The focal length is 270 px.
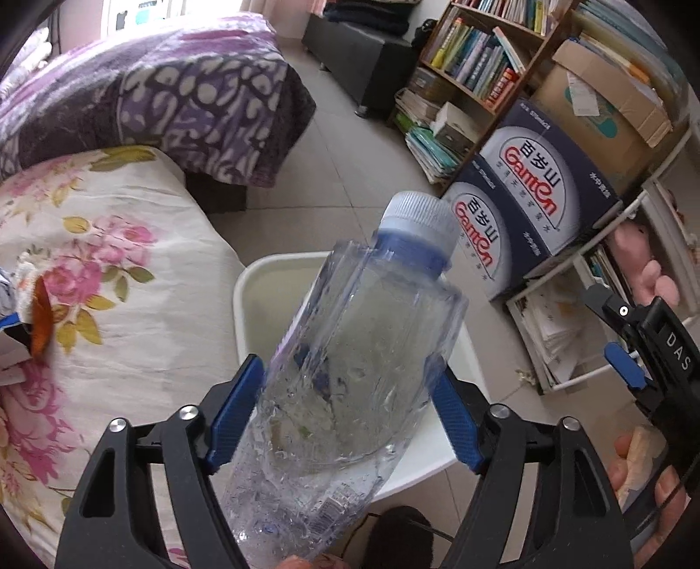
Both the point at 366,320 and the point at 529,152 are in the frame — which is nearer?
the point at 366,320

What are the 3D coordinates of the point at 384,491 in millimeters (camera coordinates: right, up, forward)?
(31, -158, 166)

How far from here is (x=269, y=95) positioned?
339 mm

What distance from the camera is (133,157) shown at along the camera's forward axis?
0.252 m

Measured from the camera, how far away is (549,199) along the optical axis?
1.547 ft

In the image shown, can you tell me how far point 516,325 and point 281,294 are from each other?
72.2 centimetres

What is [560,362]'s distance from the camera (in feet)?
1.868

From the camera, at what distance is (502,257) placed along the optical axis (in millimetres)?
624

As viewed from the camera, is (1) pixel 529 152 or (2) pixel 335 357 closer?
(2) pixel 335 357

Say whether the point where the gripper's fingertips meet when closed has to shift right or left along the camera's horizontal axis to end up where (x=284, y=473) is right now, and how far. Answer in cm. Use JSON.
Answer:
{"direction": "left", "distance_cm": 2.3}

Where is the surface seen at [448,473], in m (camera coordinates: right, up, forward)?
(0.215, -0.380, 0.434)

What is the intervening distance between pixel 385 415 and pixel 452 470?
533 millimetres

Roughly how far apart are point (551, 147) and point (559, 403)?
75.4cm

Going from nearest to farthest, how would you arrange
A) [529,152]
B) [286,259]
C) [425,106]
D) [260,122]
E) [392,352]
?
[392,352], [286,259], [260,122], [529,152], [425,106]

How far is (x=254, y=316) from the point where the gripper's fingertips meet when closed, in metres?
0.121

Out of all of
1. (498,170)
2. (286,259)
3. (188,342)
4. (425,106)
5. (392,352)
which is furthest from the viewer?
(425,106)

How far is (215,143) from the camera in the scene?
1.109ft

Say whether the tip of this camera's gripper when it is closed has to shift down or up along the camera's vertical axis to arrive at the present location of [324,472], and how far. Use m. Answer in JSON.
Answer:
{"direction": "down", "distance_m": 0.032}

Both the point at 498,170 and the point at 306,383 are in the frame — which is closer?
the point at 306,383

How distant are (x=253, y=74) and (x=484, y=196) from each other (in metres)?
0.635

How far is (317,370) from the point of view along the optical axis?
0.083 metres

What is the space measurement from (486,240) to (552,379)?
447 millimetres

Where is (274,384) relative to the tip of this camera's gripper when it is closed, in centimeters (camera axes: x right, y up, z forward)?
(-2.4, 0.3, -4.5)

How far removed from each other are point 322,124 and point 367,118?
25.7cm

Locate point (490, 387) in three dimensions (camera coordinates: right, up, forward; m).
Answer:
(0.357, -0.238, 0.560)

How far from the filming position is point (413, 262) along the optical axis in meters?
0.086

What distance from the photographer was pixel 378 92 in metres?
0.877
